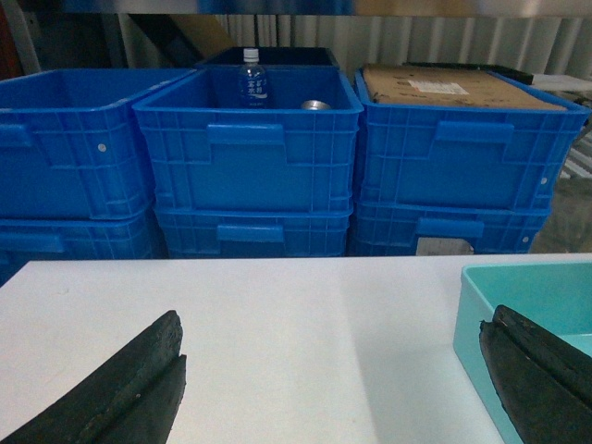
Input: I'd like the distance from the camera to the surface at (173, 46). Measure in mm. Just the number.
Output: 1217
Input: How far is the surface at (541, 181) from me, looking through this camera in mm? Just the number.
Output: 575
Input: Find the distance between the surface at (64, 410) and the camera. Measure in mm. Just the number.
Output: 65
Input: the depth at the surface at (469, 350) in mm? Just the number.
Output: 375
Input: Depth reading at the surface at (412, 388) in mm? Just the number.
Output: 371
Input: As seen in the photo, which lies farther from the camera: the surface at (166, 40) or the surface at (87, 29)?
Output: surface at (166, 40)
